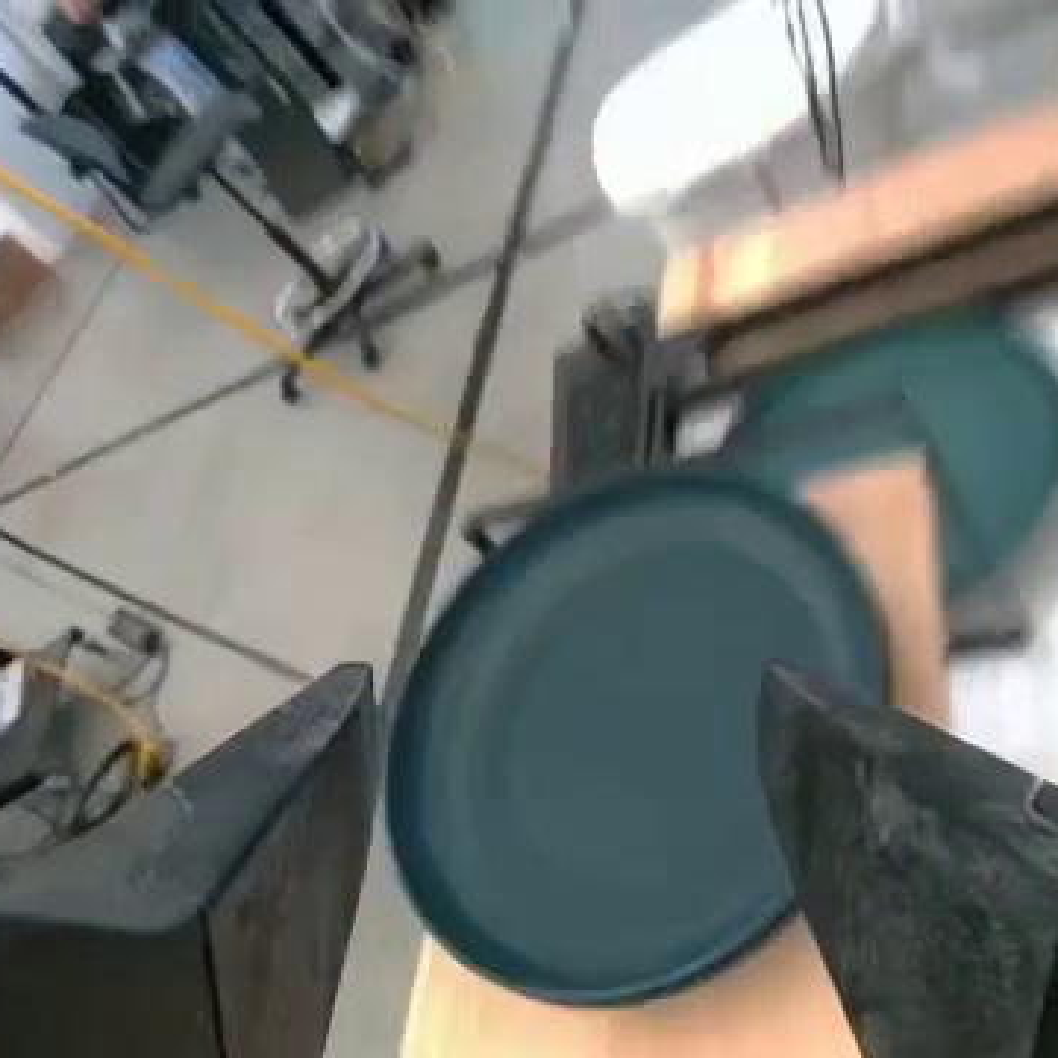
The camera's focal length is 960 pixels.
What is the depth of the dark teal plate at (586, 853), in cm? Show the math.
Physical size ≈ 17.0 cm
Edge pixels: (512, 988), (737, 481)
Size in the image = √((737 − 512)² + (988 − 481)²) = 555 px
Distance = focal length × physical size ÷ size in the image = 960 × 17.0 ÷ 555 = 29.4 cm
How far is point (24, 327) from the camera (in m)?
5.267
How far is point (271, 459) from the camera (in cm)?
271.6
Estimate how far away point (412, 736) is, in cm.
34.8
